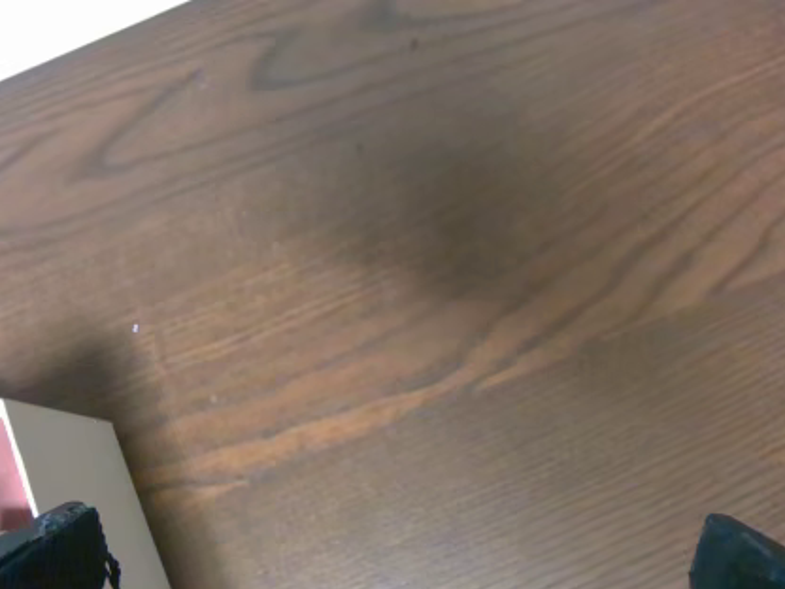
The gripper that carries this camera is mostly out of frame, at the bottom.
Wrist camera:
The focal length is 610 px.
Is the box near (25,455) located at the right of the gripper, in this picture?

no

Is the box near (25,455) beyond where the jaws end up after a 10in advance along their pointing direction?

no

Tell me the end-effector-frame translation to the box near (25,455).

6.6in to the left, 3.7in down, 6.2in forward

